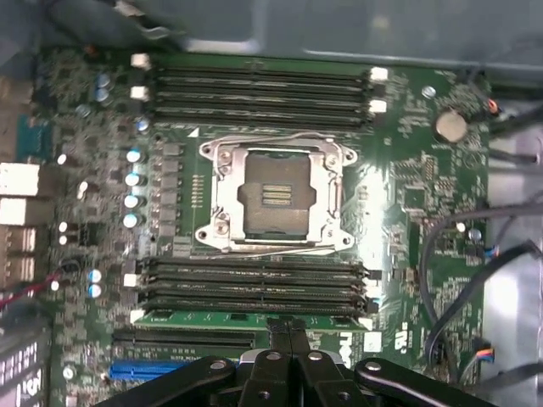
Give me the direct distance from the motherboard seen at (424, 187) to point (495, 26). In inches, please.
3.8

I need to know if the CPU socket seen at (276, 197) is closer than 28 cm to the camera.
Yes

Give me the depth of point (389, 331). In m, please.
0.222

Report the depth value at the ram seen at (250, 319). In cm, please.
20.3

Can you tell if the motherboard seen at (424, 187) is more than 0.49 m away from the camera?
No

